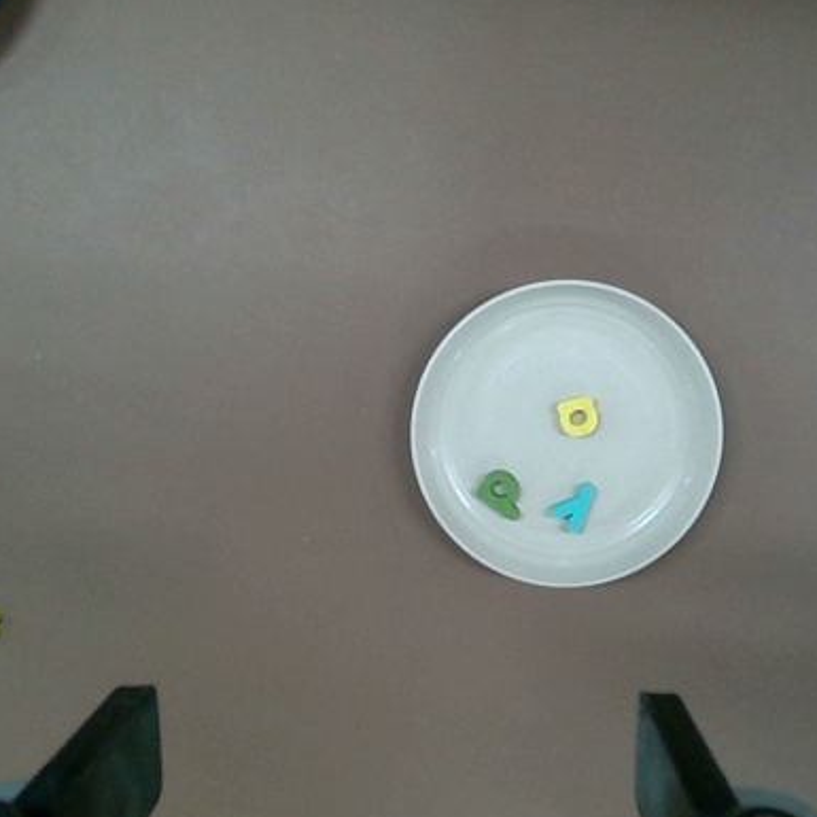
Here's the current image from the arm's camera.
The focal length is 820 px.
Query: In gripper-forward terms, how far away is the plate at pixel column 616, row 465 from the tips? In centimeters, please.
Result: 37.9 cm
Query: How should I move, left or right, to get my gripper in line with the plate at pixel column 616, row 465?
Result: Right
